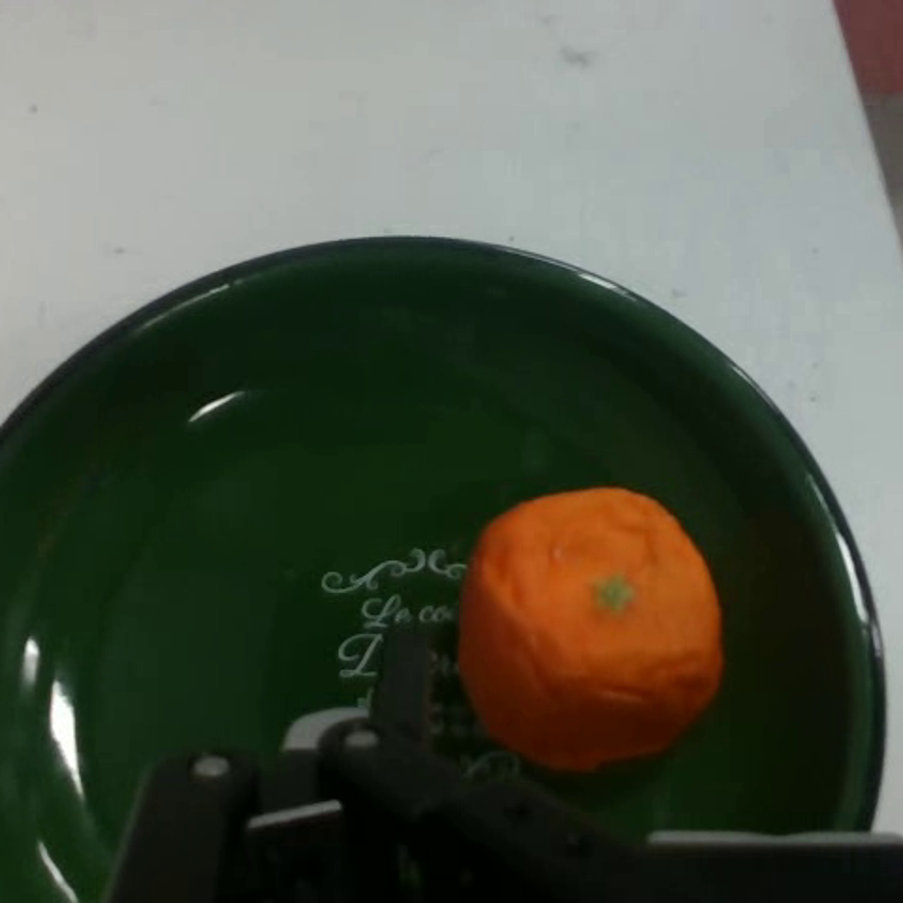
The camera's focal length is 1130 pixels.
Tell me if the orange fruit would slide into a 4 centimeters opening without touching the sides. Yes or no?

No.

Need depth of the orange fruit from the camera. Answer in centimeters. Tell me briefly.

The orange fruit is at a depth of 23.9 centimeters.

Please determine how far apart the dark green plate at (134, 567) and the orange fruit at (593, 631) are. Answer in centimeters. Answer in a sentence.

A straight line from the dark green plate to the orange fruit would be 12.3 centimeters long.

